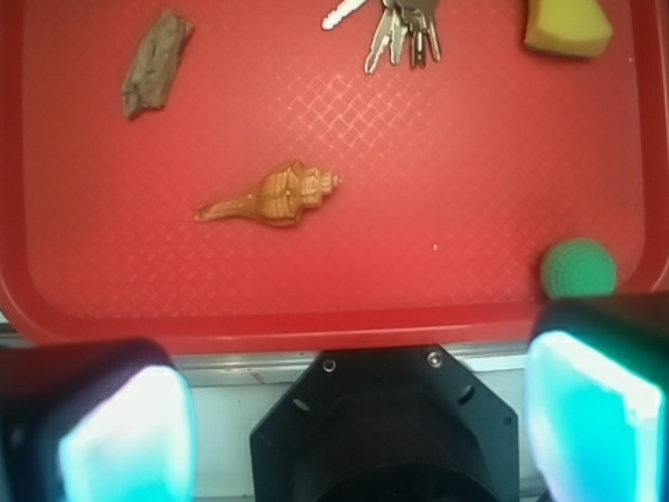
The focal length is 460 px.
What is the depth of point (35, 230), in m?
0.256
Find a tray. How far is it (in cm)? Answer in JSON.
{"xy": [493, 154], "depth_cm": 26.9}
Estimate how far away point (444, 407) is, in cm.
25.1
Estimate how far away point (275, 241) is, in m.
0.263
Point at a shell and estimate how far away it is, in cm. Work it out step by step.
Position in the image: (292, 189)
Opposite edges: (258, 183), (281, 225)
Apparent span = sqrt((281 - 258)^2 + (225 - 183)^2) = 48 px
True span: about 2.5 cm
Distance from the camera = focal length * true span / apparent span = 460 * 2.5 / 48 = 24.0 cm
